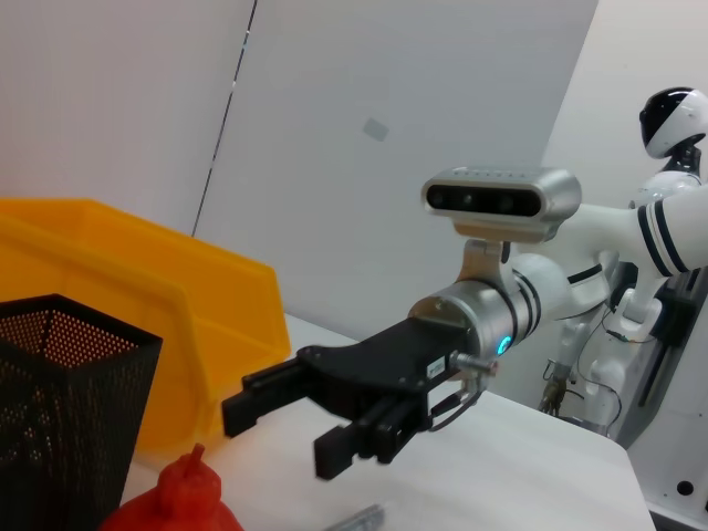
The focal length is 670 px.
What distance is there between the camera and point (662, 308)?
1874 millimetres

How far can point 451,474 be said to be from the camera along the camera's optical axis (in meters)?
0.57

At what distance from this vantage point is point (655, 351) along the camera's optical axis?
6.231 ft

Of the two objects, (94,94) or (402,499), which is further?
(94,94)

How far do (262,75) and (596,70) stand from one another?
1.81 m

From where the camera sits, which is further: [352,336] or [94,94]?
[352,336]

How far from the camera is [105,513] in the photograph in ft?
1.17

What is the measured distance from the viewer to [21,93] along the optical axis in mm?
549

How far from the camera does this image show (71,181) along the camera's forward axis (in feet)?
2.12

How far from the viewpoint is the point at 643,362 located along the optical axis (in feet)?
6.27

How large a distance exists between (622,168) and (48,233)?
225.3 cm

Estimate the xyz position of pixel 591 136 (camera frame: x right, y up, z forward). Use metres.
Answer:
(0.851, 0.459, 2.359)

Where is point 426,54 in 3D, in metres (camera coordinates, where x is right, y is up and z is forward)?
(0.097, 0.260, 0.822)

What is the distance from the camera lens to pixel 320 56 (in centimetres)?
85.1

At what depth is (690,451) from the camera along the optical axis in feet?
6.37

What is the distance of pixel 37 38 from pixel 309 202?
0.40 meters

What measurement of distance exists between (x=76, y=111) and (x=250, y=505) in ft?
1.29

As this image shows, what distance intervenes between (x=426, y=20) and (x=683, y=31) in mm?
1849

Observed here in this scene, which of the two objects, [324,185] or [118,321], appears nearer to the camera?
[118,321]

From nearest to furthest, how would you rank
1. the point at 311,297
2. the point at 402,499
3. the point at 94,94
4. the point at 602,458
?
1. the point at 402,499
2. the point at 94,94
3. the point at 602,458
4. the point at 311,297

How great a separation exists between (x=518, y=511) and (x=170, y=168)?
21.11 inches

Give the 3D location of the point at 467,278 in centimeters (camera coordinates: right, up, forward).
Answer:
(8.1, -0.7, 45.2)

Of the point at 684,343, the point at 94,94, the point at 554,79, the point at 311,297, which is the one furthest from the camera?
the point at 684,343
